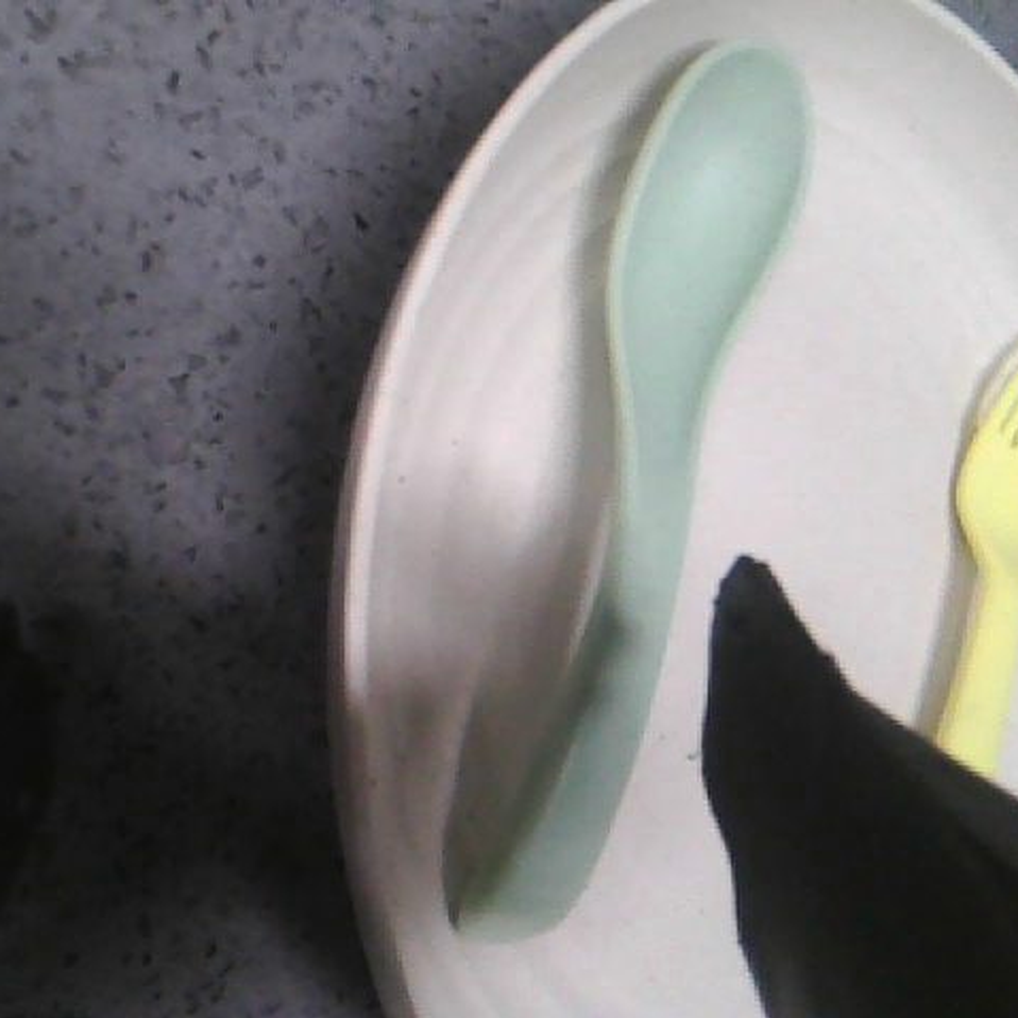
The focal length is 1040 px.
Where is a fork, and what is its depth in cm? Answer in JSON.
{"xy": [1008, 462], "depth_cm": 23.7}
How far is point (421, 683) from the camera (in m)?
0.159
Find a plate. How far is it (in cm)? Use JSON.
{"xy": [934, 243], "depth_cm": 22.9}
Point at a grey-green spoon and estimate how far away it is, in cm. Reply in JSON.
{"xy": [717, 179], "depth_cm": 17.5}
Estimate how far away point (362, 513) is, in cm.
12.1
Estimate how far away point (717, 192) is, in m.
0.175
